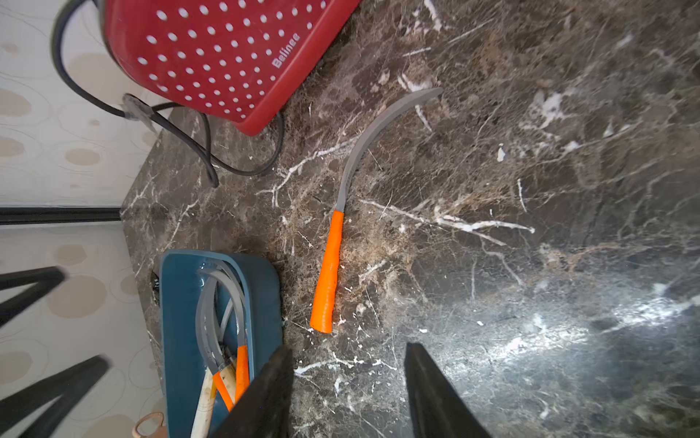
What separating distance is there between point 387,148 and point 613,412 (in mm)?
282

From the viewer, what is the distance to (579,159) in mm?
194

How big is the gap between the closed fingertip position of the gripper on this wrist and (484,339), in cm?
19.7

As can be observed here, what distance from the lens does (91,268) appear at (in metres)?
0.67

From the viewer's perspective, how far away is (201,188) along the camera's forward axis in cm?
48.2

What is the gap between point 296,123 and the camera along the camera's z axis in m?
0.35

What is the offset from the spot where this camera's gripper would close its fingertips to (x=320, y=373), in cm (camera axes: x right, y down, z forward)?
(-4.0, 15.2, 24.5)

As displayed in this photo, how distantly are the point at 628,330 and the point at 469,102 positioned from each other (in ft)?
0.69

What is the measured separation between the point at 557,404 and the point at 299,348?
294 mm

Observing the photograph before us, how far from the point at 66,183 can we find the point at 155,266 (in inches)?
11.97

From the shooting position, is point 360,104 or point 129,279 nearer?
point 360,104

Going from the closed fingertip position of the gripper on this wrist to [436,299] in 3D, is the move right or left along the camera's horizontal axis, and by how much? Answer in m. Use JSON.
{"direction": "right", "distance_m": 0.091}

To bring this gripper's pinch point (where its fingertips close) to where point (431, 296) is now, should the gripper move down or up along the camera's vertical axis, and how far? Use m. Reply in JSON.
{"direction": "down", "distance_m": 0.027}

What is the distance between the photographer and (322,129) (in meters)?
0.33

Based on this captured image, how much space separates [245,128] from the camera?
359 millimetres

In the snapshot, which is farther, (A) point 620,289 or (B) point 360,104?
(B) point 360,104

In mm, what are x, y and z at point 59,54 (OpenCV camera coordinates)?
(-260, -136, 218)

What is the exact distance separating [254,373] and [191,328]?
0.24 m

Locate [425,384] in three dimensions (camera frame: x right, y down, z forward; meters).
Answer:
(0.022, 0.045, 0.071)

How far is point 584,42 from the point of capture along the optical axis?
0.624 feet

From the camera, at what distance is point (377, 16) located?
280mm

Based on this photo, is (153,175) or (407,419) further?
(153,175)

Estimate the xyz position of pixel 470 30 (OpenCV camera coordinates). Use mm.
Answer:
(114, -165, 231)

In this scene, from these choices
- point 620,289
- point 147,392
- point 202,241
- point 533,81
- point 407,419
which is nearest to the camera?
point 620,289

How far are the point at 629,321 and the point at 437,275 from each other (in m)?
0.14

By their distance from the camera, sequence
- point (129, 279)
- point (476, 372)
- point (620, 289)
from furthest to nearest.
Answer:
point (129, 279) → point (476, 372) → point (620, 289)

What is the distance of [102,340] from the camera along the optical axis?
62.2cm
